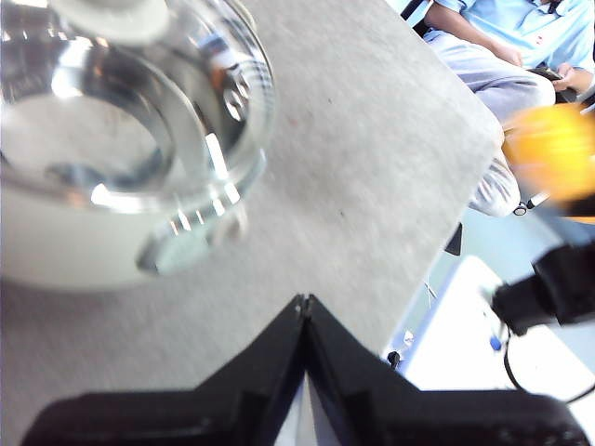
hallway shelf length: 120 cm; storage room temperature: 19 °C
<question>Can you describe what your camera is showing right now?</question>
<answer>A light-coloured pot with a clear, metal-rimmed lid sits on a grey surface, with dark gripper fingers at the bottom, a blurry orange and black object on the right, and a seated person in the background.</answer>
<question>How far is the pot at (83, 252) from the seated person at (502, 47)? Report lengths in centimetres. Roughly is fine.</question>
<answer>About 134 centimetres.</answer>
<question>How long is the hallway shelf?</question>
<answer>120 cm</answer>
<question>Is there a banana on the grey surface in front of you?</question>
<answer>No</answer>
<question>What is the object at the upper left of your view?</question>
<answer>A pot with a glass lid</answer>
